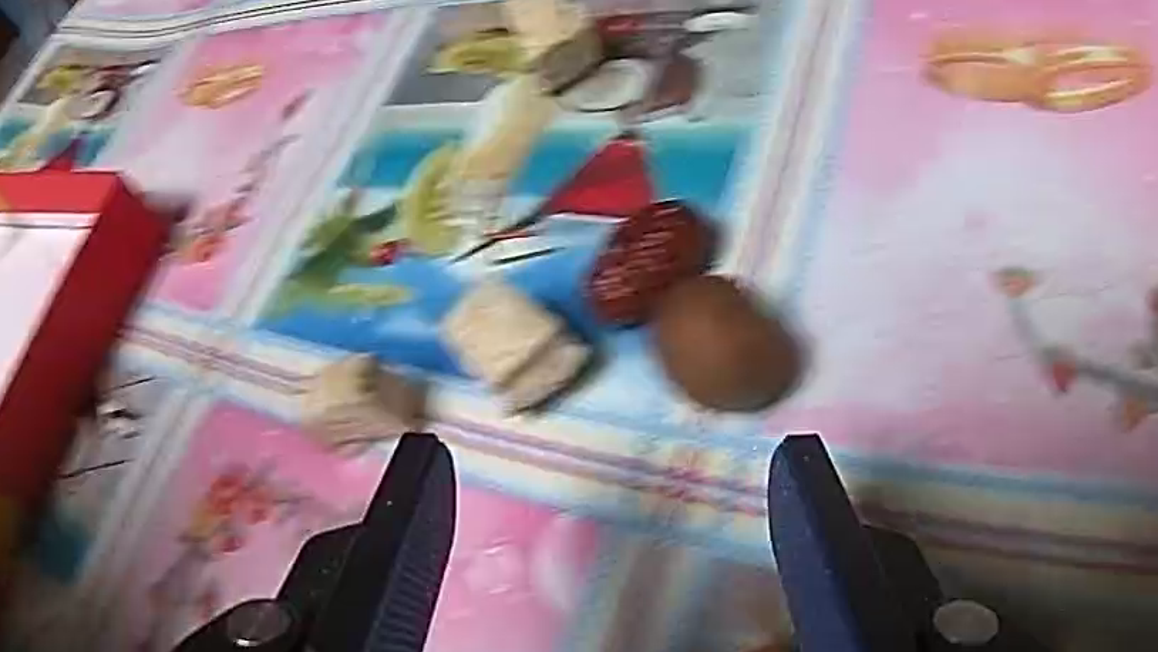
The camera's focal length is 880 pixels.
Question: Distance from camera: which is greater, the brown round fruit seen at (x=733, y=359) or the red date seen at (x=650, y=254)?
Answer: The red date.

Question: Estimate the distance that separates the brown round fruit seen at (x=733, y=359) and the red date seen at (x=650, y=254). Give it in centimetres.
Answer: About 3.4 cm.

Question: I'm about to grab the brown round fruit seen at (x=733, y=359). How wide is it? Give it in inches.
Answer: About 1.1 in.

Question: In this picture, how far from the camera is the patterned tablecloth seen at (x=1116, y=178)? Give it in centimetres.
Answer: About 15.8 cm.

